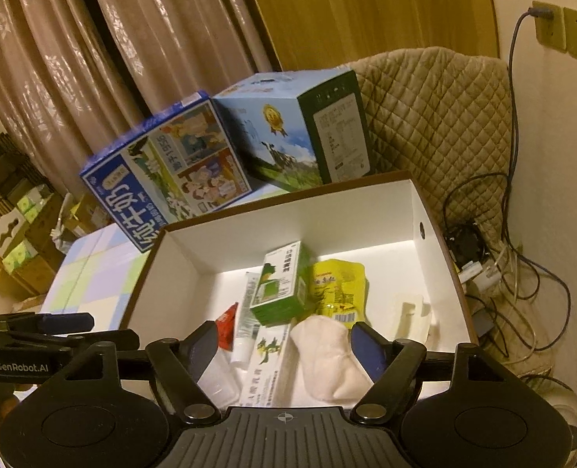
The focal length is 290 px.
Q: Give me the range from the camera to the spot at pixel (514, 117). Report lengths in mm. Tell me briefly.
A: About 490 millimeters.
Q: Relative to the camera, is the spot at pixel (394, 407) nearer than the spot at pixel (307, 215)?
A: yes
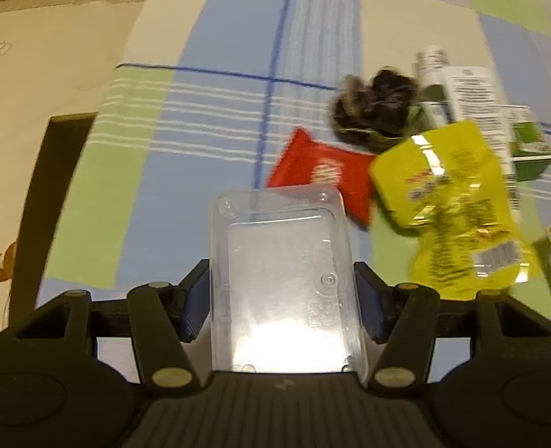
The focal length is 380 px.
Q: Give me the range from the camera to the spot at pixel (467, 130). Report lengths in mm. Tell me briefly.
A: About 218 millimeters.
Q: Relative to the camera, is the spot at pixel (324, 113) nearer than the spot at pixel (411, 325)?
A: no
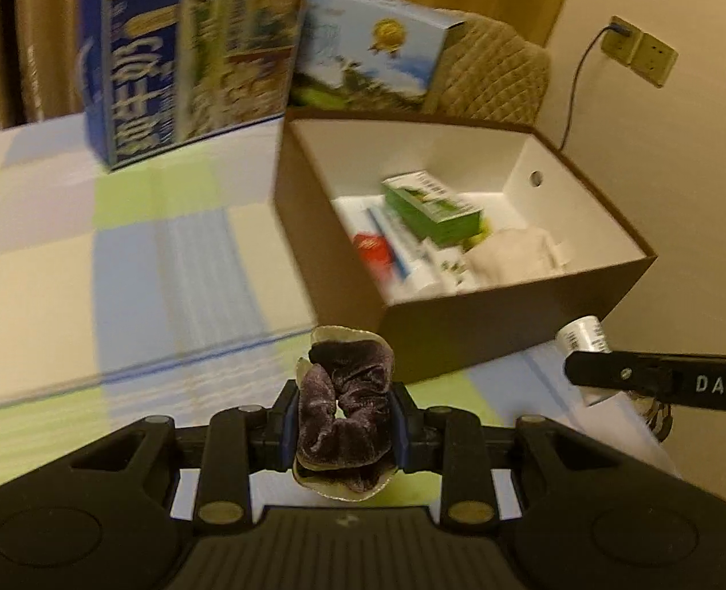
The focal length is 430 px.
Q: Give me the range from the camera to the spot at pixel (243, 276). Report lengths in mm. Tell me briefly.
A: About 385 millimeters.
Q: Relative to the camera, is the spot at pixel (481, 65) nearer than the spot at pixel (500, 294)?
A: no
